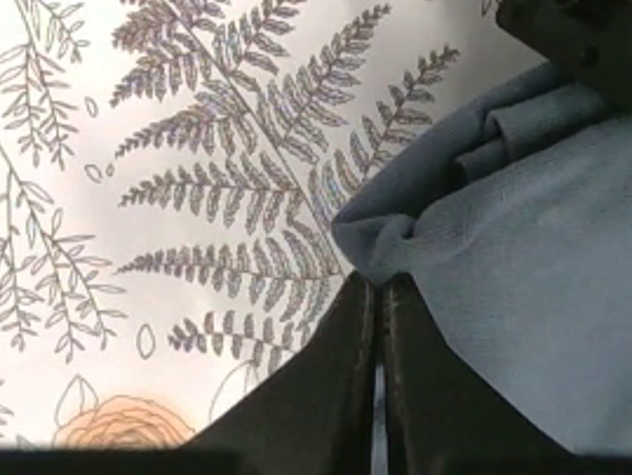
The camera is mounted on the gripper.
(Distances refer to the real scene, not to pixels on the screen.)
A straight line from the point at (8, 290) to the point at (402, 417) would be 18.3 cm long.
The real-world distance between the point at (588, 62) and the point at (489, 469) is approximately 13.0 cm.
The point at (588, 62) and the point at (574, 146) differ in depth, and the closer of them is the point at (588, 62).
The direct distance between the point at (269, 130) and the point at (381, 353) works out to 12.9 cm.
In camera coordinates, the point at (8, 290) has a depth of 24.9 cm.
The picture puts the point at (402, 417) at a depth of 8.9 cm.
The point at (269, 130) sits 23.3 cm from the camera.
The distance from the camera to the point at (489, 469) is 3.4 cm.
